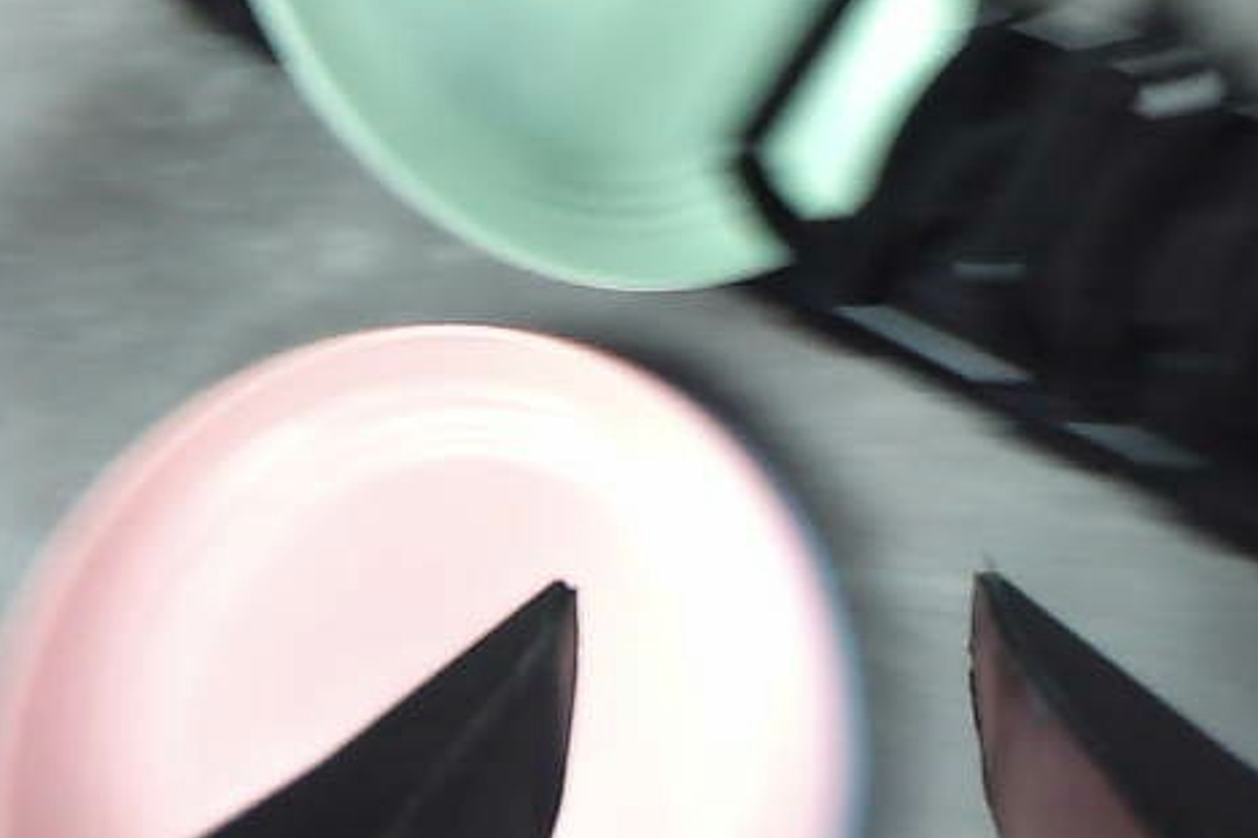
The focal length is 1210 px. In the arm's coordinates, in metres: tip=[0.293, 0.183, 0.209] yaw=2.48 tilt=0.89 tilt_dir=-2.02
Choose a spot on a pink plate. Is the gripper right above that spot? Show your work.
Pink plate: pixel (354, 505)
Going straight down, the gripper lands at: (961, 820)
Error right in the image ~ -0.160 m
Error up in the image ~ 0.083 m
Image right, in the arm's axes = (cos(yaw), sin(yaw)) = (cos(2.48), sin(2.48)) = (-0.789, 0.614)
Image up, in the arm's axes = (-sin(yaw), cos(yaw)) = (-0.614, -0.789)
Move = error right * image right + error up * image up = -0.160 * (-0.789, 0.614) + 0.083 * (-0.614, -0.789) = (0.075, -0.164) m
Goal = tip + move = (0.293, 0.183) + (0.075, -0.164) = (0.368, 0.019) m
Distance to move = sqrt(0.075**2 + (-0.164)**2) = 0.180 m
Lined up (within 0.02 m)? 0.180 >= 0.02, so no
